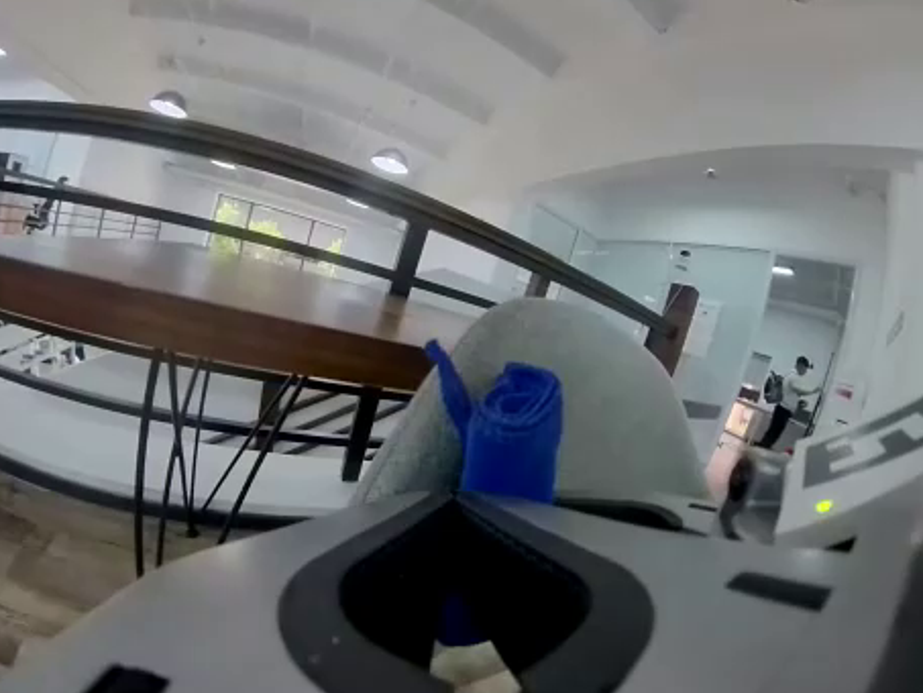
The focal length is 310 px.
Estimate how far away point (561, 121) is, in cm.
267.8
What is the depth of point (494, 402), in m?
0.122
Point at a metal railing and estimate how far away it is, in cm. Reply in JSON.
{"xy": [194, 149], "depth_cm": 55.2}
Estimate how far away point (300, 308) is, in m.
0.192
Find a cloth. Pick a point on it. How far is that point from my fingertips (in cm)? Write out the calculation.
Where the fingertips would meet: pixel (464, 483), depth ≈ 11.0 cm
Cloth: pixel (510, 429), depth ≈ 11.7 cm
Forward = object depth − fingertip depth = 11.7 − 11.0 = 0.7 cm
Right of the fingertips ≈ 1.8 cm
Down from the fingertips ≈ -1.9 cm
Total distance = √(forward² + right² + down²) = √(0.7² + 1.8² + (-1.9)²) = 2.7 cm
